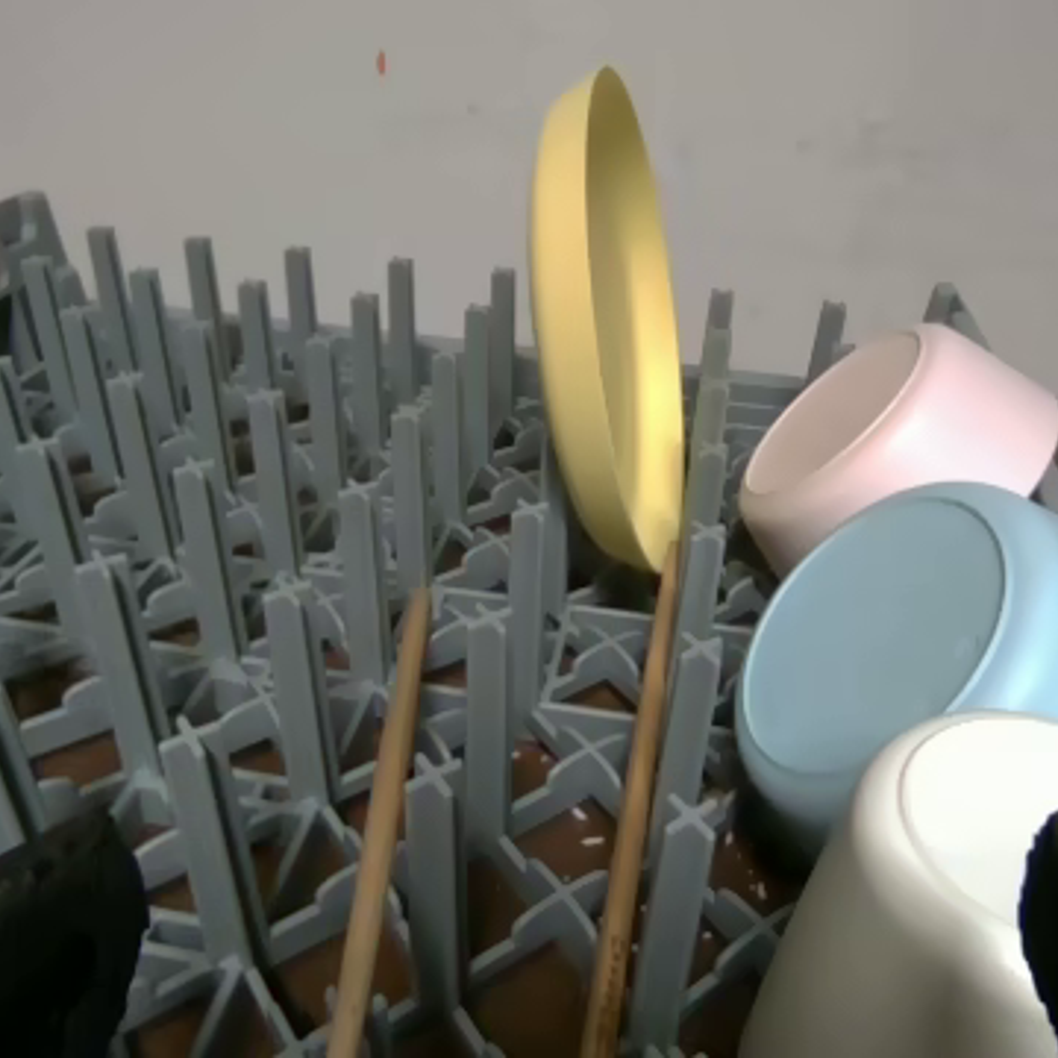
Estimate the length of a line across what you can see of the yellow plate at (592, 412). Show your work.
True span ≈ 15.5 cm
Edge pixels: (576, 87), (635, 565)
Span in pixels = √((635 − 576)² + (565 − 87)²) = 482 px
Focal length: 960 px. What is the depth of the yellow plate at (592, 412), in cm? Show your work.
Distance from the camera = focal length × true span / span in pixels = 960 × 15.5 / 482 = 30.9 cm
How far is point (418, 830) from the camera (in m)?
0.20
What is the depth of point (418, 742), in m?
0.30
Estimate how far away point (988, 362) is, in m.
0.32
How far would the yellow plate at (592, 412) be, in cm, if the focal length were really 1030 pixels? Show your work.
Distance from the camera = focal length × true span / span in pixels = 1030 × 15.5 / 482 = 33.1 cm
